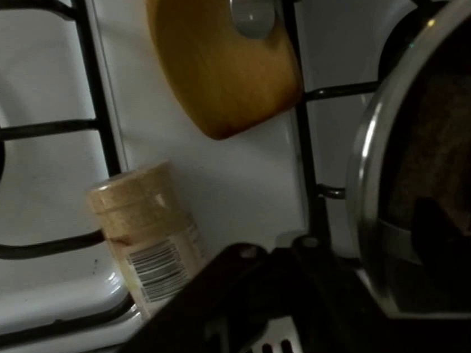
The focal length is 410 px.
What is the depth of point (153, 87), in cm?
22.6
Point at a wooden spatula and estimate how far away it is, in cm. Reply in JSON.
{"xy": [224, 89], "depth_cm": 22.4}
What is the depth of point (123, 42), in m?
0.220
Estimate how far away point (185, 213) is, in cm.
20.8
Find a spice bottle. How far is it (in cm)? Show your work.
Pixel: (157, 255)
Endpoints: (113, 255), (191, 218)
Span in the image = √((191 - 113)² + (255 - 218)²) = 86 px
Actual span ≈ 4.0 cm
Distance = focal length · actual span / span in the image = 410 · 4.0 / 86 = 19.1 cm
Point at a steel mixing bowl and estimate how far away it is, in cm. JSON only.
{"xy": [375, 139], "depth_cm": 13.1}
